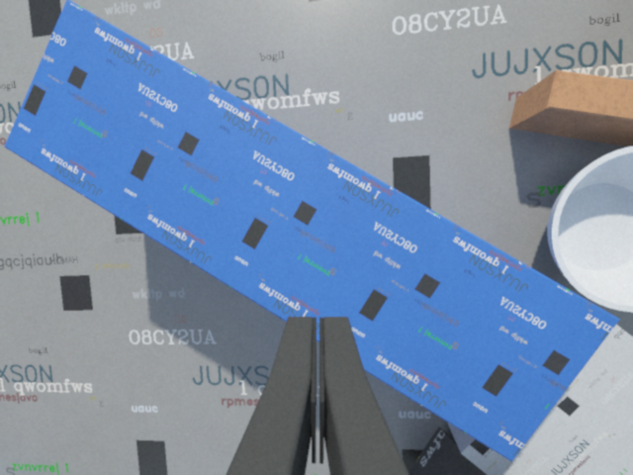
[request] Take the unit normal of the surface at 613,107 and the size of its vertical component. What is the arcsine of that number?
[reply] 90°.
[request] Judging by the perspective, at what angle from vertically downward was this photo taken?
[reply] 8°.
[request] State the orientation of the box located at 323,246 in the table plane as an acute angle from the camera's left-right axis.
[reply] 30°.
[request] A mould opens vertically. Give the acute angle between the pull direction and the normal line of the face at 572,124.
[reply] 90°.
